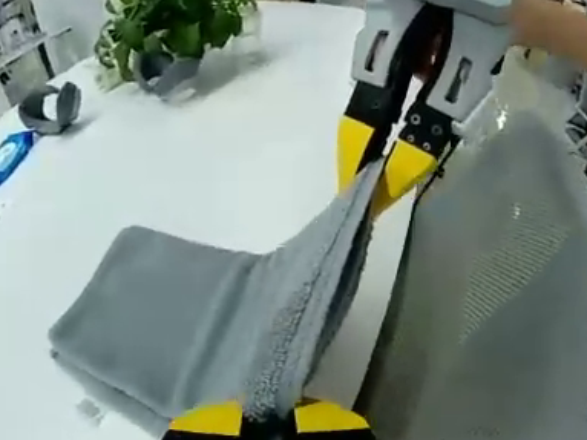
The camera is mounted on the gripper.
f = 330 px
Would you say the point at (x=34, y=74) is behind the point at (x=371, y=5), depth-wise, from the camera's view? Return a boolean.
True

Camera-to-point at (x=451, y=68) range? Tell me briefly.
About 14.0cm.

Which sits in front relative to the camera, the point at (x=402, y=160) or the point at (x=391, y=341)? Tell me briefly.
Should be the point at (x=402, y=160).

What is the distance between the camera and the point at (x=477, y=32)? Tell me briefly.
The depth is 12.6cm.

